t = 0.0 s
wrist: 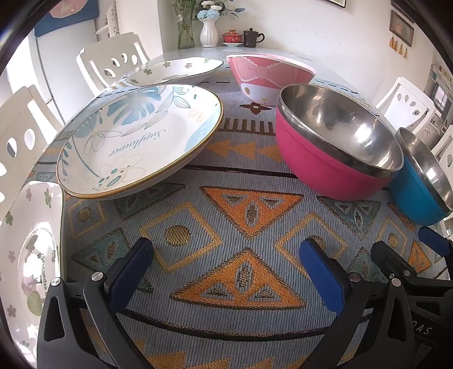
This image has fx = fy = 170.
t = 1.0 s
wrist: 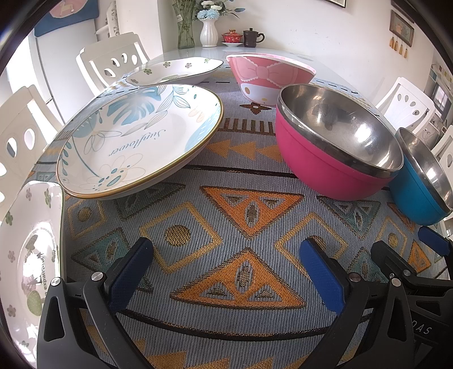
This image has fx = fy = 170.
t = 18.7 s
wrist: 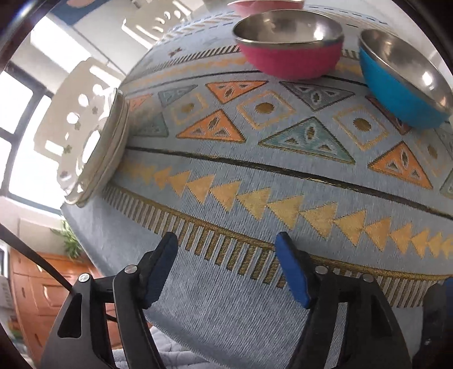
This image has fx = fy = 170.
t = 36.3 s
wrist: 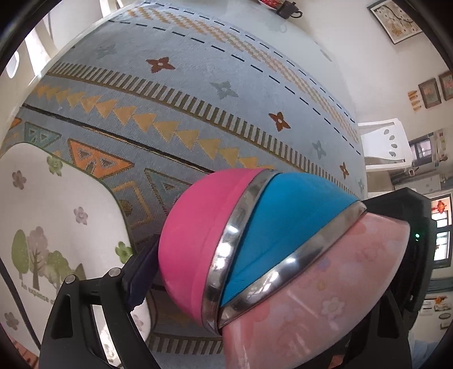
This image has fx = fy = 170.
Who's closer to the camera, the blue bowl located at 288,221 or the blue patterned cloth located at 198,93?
blue bowl
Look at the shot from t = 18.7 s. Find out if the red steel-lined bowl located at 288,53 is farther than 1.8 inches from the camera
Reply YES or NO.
YES
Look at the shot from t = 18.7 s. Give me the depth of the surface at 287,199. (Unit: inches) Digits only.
5.0
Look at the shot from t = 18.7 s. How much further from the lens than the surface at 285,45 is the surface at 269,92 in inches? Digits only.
2.6
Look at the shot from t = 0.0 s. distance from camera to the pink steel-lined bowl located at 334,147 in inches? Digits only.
3.1
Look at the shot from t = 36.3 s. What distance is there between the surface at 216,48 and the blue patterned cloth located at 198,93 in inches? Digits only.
5.0
